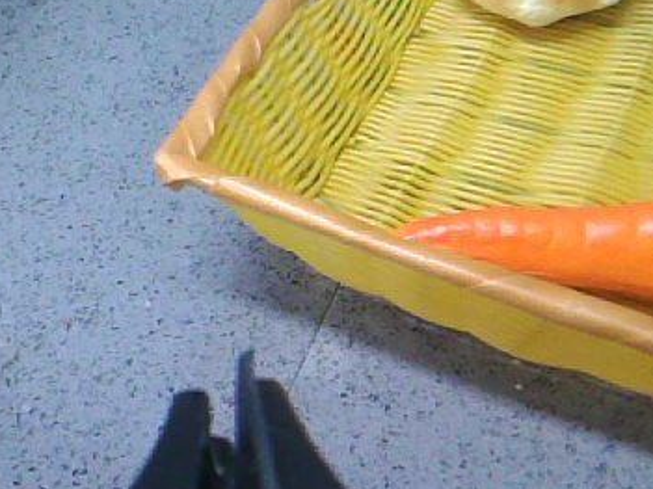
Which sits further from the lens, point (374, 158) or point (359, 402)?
Point (374, 158) is the farther one.
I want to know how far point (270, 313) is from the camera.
36.0 cm, roughly.
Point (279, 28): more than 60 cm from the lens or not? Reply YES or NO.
NO.
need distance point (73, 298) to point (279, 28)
My estimate is 13.6 cm.
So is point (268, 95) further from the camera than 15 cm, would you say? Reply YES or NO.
YES.
